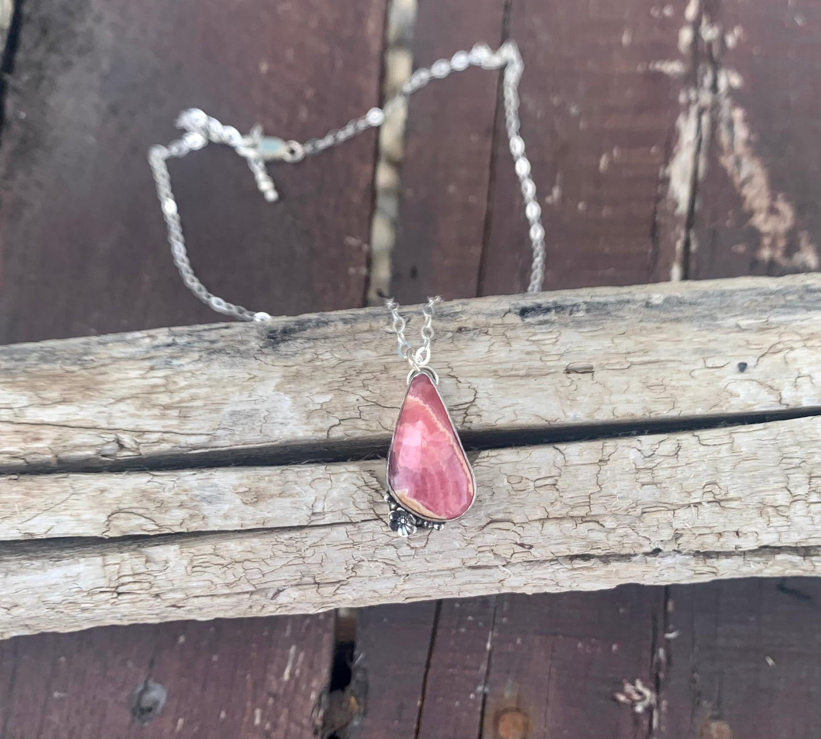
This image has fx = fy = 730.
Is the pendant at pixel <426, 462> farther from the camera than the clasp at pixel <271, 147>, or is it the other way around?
the clasp
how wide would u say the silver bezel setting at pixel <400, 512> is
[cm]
1.9 cm
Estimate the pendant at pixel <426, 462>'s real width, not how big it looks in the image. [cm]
1.6 cm
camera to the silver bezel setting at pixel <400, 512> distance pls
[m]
0.150 m
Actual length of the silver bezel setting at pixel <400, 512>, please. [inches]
1.3 in
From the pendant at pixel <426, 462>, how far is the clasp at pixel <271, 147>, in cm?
10.4 cm
